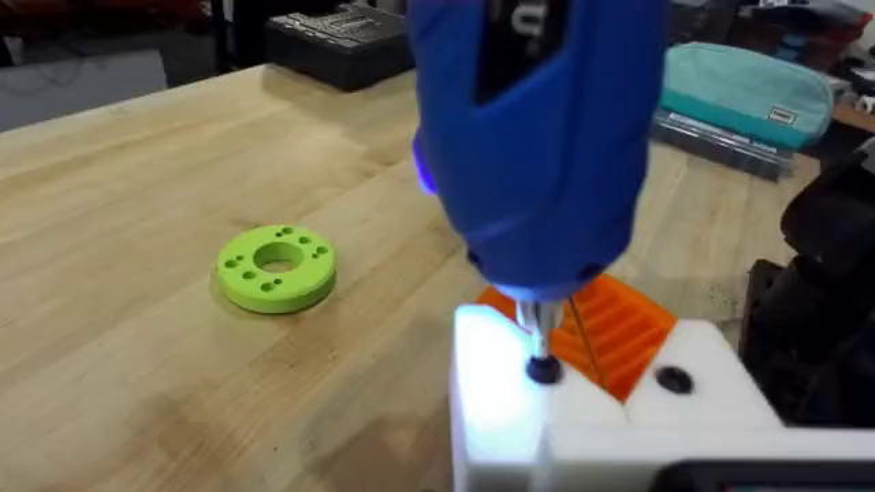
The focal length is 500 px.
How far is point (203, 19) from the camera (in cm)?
328.2
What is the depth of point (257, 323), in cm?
36.1
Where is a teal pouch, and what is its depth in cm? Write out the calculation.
Position in the image: (755, 94)
Opposite edges: (735, 131), (759, 54)
Size in pixels = √((759 − 735)² + (131 − 54)²) = 81 px
Real size ≈ 11.0 cm
Depth = focal length × real size / size in pixels = 500 × 11.0 / 81 = 67.9 cm
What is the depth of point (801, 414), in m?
0.340
